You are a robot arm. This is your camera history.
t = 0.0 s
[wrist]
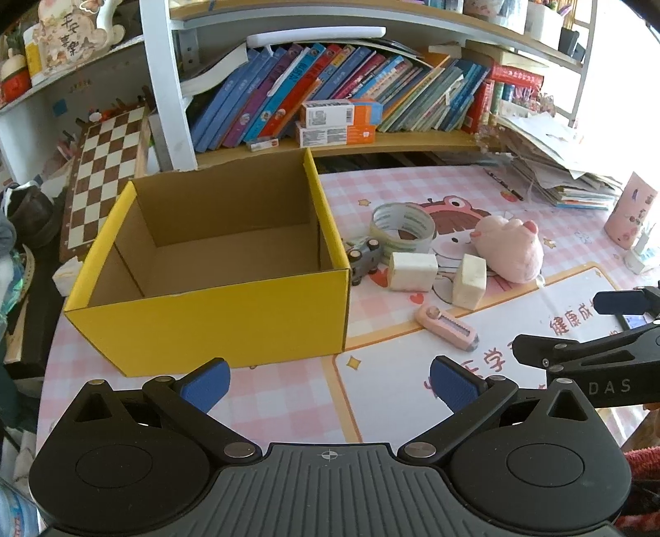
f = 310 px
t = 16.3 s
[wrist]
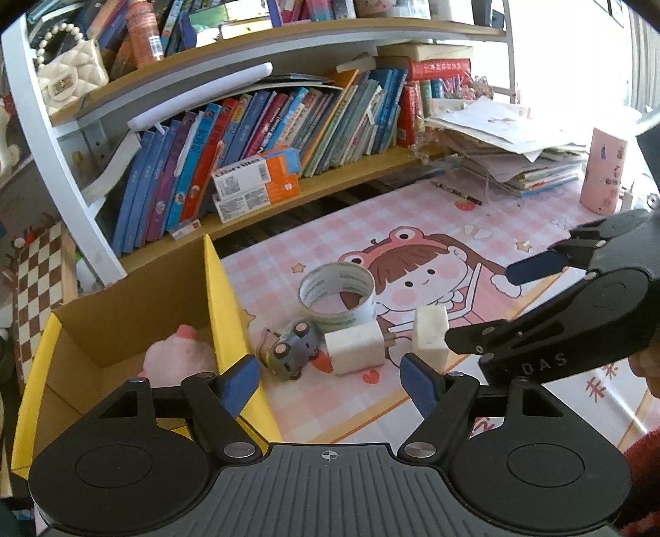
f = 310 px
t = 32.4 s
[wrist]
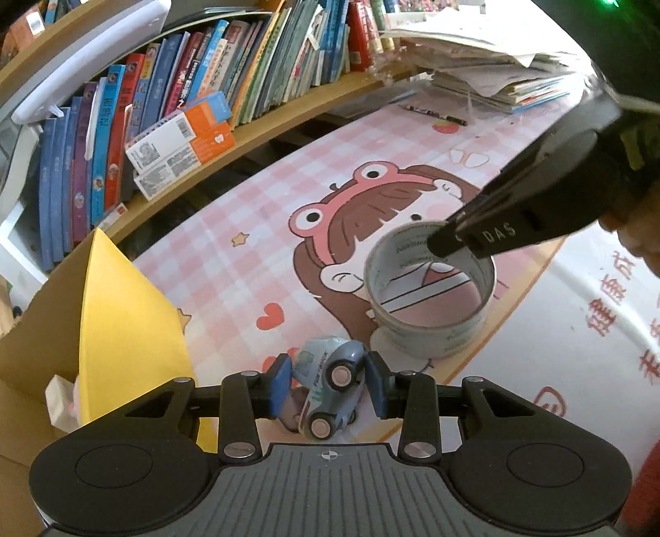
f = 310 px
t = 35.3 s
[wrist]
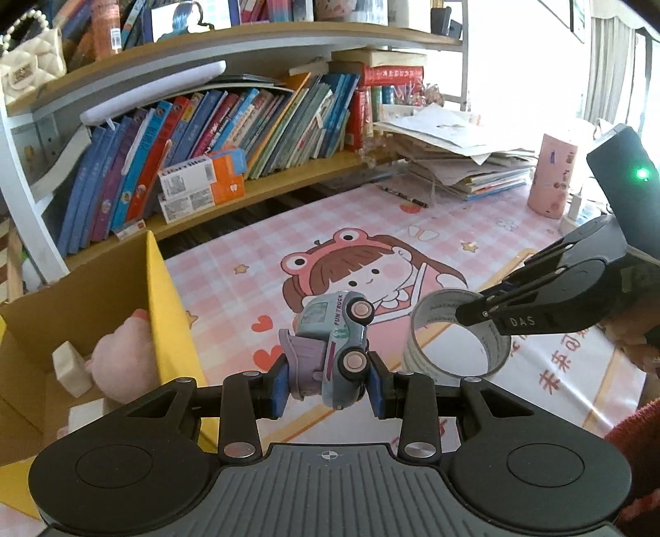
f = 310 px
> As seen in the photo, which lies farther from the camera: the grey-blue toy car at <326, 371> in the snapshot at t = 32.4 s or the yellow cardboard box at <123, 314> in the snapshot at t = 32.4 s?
yellow cardboard box
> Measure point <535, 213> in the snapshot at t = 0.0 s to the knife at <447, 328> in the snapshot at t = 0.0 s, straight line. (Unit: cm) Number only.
37.6
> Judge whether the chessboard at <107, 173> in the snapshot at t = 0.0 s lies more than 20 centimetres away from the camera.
yep
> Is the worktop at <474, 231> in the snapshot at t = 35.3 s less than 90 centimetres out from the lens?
yep
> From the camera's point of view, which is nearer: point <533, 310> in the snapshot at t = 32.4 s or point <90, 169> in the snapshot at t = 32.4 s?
point <533, 310> in the snapshot at t = 32.4 s
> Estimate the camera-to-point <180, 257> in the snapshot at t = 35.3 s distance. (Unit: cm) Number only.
44.1
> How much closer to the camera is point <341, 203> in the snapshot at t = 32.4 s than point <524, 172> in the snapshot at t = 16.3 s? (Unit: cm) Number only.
14.6
